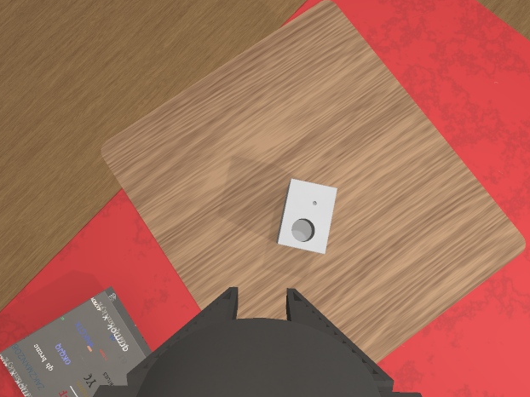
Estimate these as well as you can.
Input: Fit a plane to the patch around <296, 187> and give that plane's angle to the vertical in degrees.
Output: 90°
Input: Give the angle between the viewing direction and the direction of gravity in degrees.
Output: 7°
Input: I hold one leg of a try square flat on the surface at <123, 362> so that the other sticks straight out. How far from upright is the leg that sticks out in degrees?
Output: 9°
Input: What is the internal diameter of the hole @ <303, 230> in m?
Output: 0.025 m
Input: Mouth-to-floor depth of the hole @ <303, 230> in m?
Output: 0.025 m
